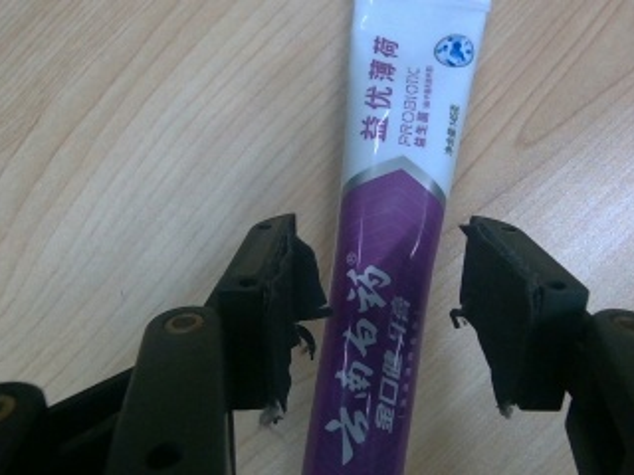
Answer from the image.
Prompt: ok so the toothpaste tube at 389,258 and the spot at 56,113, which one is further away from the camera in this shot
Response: The spot at 56,113 is deeper.

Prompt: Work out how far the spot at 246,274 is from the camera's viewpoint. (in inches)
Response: About 3.2 inches.

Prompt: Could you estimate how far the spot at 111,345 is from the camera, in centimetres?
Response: 15.6 centimetres.

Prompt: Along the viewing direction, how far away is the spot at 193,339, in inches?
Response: 2.7 inches from the camera.

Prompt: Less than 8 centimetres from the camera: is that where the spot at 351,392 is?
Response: No

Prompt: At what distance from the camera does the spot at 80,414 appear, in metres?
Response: 0.065 metres, roughly.

